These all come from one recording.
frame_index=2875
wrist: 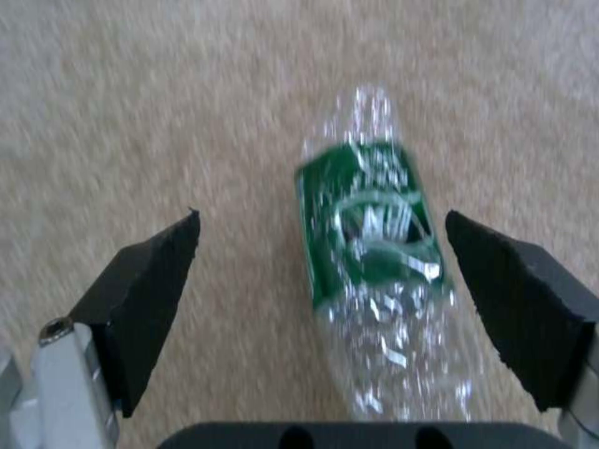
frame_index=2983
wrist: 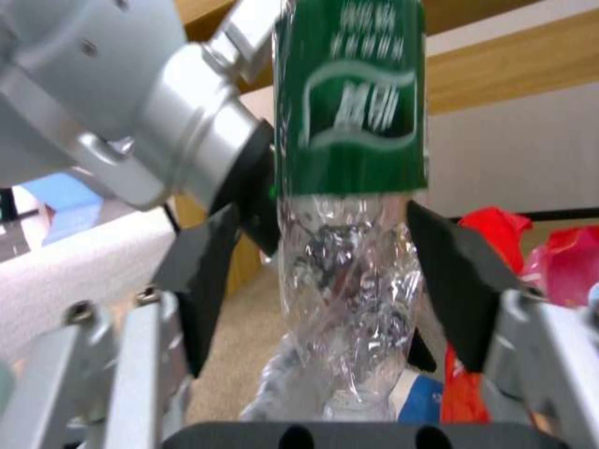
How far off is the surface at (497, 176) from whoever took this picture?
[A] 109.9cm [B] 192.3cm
A
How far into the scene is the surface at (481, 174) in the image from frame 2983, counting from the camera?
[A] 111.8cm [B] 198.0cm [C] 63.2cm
A
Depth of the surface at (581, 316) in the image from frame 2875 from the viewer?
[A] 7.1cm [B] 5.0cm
A
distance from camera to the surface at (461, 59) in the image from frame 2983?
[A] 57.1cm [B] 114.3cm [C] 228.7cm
A
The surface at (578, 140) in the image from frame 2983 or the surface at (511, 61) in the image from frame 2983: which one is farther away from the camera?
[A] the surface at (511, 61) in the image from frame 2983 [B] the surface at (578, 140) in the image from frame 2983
B
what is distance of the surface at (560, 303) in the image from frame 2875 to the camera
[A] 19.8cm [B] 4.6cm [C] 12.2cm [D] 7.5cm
D
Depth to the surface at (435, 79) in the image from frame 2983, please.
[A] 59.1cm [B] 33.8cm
A
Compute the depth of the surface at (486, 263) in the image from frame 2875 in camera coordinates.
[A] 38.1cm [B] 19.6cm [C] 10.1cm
C
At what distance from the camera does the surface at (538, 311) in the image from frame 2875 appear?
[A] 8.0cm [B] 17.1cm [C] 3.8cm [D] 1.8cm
A
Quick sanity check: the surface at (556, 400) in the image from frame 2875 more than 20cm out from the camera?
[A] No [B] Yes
A
